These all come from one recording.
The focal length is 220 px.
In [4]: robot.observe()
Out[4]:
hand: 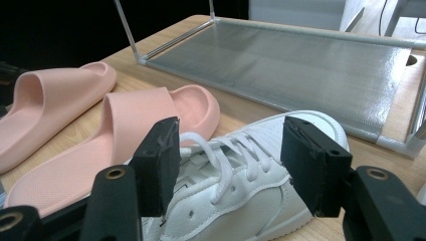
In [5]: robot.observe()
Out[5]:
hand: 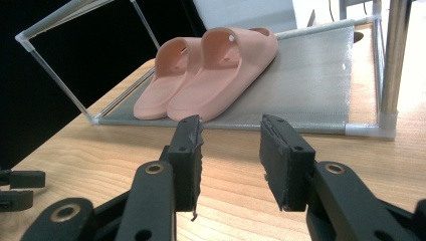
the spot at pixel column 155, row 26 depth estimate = 57.3 inches
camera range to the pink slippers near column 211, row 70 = 13.8 inches
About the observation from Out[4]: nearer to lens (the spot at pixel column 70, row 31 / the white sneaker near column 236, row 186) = The white sneaker near column 236, row 186
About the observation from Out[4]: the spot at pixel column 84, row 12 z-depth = 41.0 inches
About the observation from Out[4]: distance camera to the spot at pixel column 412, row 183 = 8.1 inches
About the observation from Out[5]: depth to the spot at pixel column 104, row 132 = 15.9 inches
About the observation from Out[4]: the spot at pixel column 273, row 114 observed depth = 11.8 inches
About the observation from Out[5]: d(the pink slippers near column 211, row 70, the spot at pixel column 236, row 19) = 61.0 inches
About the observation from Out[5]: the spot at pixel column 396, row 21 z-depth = 5.1 inches
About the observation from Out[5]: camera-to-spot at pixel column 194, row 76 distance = 13.8 inches
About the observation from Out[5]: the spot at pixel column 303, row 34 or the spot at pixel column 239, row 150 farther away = The spot at pixel column 303, row 34
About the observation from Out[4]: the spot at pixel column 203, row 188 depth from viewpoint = 4.9 inches
